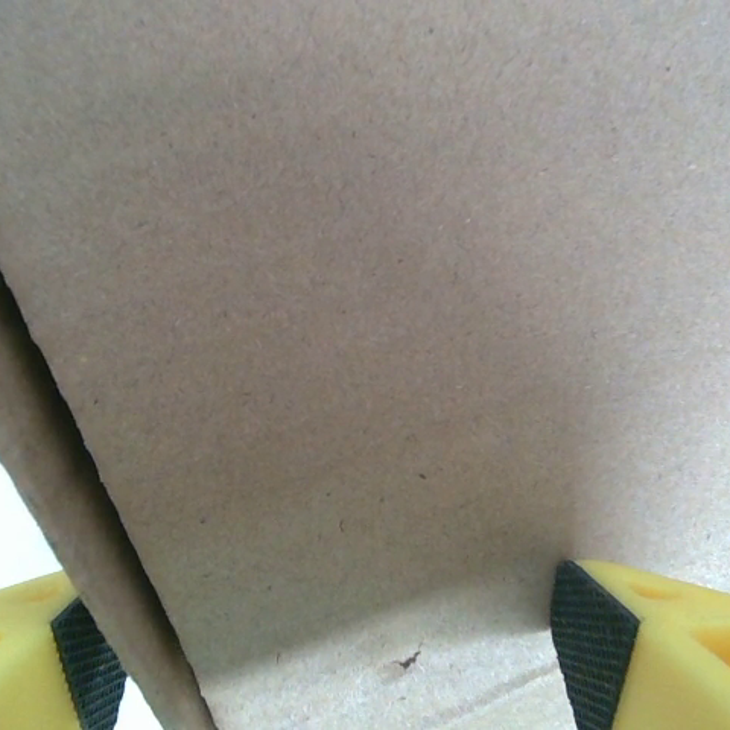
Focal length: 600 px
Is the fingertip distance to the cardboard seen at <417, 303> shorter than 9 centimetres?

yes

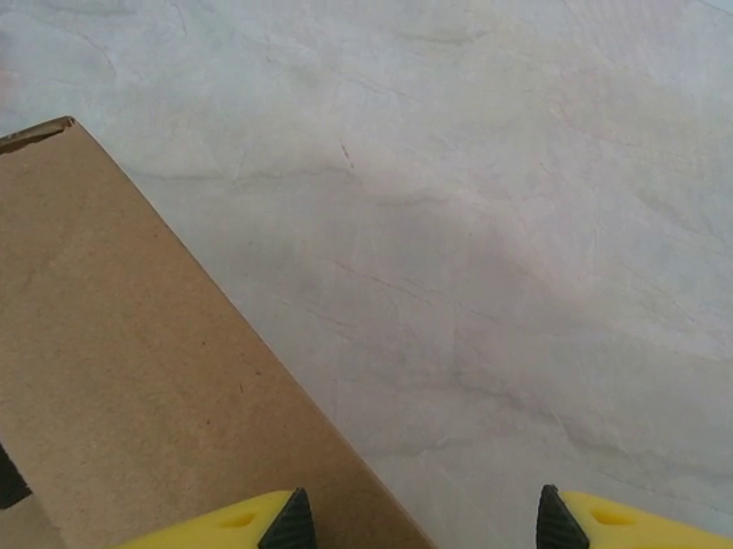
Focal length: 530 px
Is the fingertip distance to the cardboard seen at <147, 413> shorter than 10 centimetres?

yes

